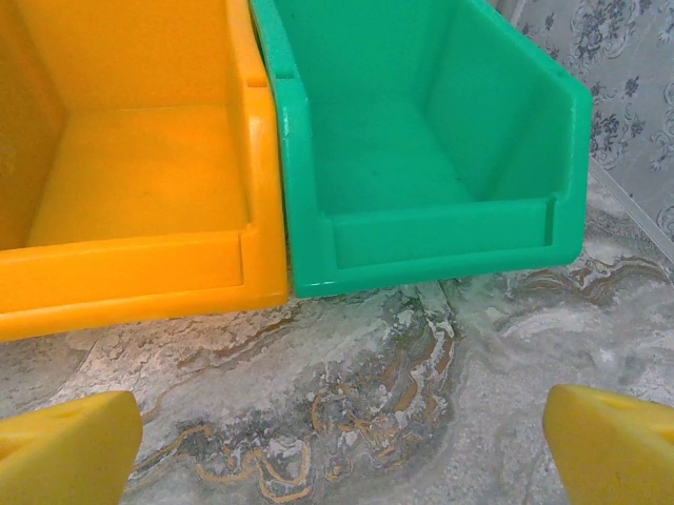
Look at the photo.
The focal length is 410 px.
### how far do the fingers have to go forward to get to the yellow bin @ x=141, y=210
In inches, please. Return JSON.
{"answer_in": 4.9}

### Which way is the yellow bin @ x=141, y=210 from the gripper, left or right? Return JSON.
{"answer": "left"}

